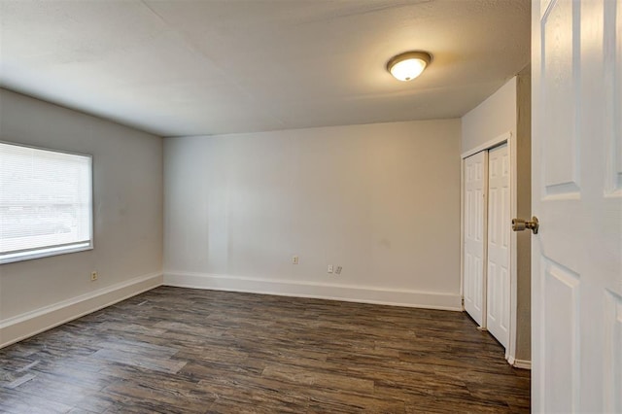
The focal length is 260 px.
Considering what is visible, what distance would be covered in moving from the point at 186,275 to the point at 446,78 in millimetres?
4502

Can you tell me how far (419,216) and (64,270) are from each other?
174 inches

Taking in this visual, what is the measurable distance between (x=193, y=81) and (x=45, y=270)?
2.66 meters

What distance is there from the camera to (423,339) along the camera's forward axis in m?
2.66

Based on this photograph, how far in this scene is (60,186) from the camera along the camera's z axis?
9.98 ft

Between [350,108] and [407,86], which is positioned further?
[350,108]

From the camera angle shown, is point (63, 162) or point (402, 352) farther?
point (63, 162)

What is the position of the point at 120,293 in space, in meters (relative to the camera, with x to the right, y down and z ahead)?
(-2.68, 1.22, 3.67)

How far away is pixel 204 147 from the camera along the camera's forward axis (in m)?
4.33

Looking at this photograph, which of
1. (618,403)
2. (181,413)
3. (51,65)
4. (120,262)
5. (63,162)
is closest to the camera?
(618,403)

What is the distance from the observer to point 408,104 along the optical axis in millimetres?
2938

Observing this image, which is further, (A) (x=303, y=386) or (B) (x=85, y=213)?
(B) (x=85, y=213)

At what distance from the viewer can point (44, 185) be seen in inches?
114

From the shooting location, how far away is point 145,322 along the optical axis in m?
3.04

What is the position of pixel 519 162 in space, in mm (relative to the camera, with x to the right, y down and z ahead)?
(1776, -377, 2229)

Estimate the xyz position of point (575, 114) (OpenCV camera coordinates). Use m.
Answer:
(0.71, -0.25, 0.70)

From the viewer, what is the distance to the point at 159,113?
3.25 meters

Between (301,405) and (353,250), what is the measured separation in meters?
2.20

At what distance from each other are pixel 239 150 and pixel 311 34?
274 cm

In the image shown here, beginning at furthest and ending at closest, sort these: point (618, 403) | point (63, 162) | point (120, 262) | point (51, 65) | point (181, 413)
point (120, 262), point (63, 162), point (51, 65), point (181, 413), point (618, 403)

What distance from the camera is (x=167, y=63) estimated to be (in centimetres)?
208

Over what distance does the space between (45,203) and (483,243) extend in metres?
4.85

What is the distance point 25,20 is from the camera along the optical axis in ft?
5.20
